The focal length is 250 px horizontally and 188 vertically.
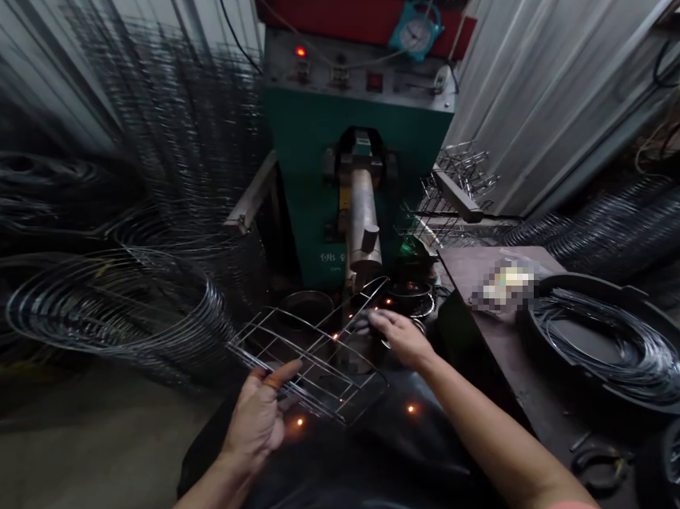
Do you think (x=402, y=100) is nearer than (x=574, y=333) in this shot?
Yes

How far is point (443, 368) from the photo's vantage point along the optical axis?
321 millimetres

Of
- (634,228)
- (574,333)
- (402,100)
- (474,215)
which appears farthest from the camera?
(634,228)

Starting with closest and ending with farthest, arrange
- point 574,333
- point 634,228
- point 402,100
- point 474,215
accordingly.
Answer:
point 474,215
point 402,100
point 574,333
point 634,228

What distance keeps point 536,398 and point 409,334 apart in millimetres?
393

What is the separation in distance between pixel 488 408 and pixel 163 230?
2.896 feet

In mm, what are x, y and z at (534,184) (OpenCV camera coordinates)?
(1128, -549, 1261)

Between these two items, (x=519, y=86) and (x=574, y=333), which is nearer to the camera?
(x=574, y=333)

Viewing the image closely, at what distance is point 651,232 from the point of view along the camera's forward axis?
80.0cm

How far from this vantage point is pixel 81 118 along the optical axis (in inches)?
41.71

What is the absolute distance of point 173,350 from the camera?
59.8 cm

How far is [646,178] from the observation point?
935 millimetres

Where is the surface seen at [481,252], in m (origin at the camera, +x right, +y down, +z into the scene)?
(0.483, -0.011, 0.787)

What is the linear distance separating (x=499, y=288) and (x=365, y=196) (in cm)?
51.3

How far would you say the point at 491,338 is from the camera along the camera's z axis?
0.560 metres

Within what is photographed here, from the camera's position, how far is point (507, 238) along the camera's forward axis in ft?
4.107

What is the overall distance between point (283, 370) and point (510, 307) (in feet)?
1.902

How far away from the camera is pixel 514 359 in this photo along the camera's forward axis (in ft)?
1.694

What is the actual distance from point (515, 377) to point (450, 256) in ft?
1.455

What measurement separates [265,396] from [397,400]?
0.257m

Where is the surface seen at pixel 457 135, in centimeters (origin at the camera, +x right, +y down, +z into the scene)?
(52.8, -71.7, 103.4)

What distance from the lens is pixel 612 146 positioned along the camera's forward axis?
3.314 feet
